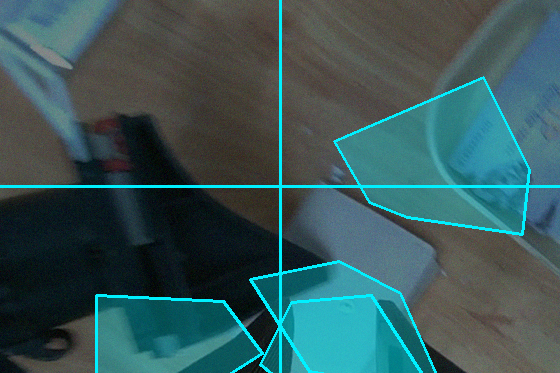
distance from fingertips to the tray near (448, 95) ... 0.126 m
